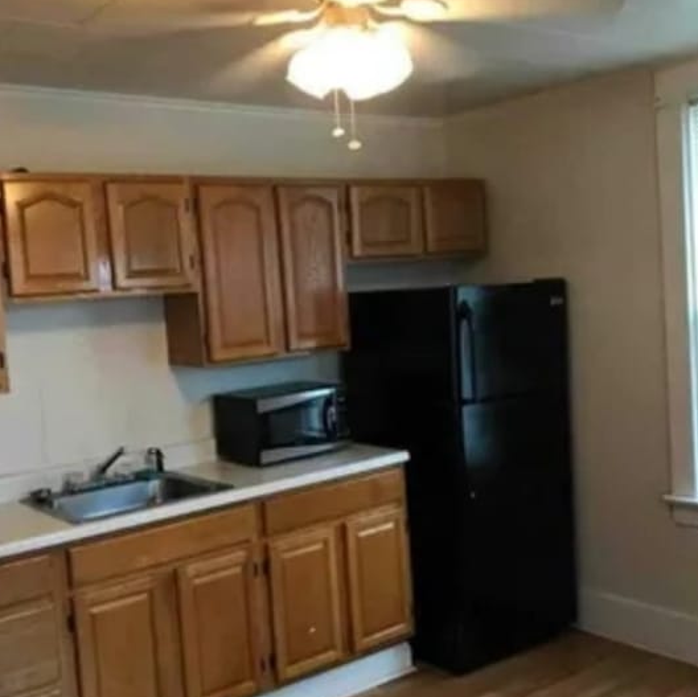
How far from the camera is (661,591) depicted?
3.84 metres

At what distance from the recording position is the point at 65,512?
323 centimetres

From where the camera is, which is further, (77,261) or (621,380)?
(621,380)

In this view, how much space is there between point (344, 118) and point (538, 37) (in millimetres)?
1452

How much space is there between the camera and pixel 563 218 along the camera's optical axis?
4042 mm

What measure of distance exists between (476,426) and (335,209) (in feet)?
3.39

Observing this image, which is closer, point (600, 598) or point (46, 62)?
point (46, 62)

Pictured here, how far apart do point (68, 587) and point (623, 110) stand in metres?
2.72

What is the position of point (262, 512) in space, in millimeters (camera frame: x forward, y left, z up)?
(3330, 305, -577)

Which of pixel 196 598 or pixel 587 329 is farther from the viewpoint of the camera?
pixel 587 329

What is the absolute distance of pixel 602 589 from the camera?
406 cm

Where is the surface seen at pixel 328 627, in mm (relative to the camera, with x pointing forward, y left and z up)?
(3518, 76, -1036)

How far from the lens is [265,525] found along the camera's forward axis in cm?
334

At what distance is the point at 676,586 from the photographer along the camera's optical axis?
3781 mm

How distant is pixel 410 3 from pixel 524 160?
186cm

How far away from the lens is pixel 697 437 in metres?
3.65

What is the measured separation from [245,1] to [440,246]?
191 centimetres

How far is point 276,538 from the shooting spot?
133 inches

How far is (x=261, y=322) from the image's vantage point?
3.61 m

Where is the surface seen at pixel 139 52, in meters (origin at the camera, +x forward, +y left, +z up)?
(2.92, 0.65, 0.92)

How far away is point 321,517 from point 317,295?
0.88m
